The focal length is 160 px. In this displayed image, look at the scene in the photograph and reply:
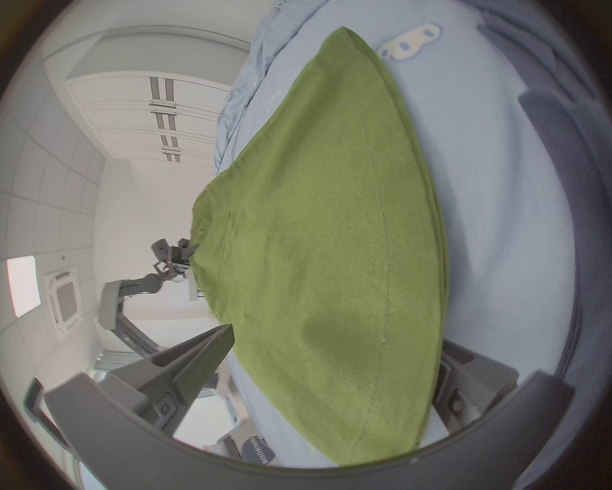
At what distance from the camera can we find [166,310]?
2.626m

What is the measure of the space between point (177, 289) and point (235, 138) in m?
3.474

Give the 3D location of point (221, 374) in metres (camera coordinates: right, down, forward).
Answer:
(-0.279, 0.430, 0.427)

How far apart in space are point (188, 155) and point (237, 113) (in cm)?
178.2

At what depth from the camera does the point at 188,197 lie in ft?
7.192

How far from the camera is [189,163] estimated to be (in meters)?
1.864

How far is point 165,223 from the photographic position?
221.2 centimetres

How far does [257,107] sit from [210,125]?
1.434 metres

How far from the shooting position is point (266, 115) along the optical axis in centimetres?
21.0

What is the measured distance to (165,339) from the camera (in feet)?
8.349

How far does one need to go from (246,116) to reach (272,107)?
24.2 centimetres

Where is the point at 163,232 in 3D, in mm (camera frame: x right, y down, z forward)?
(-2373, -222, 2250)

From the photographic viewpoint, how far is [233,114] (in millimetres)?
527

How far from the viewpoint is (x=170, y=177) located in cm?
188.5

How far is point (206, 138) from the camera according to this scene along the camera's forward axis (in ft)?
4.489

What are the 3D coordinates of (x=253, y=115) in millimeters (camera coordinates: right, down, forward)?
(-110, -279, 290)
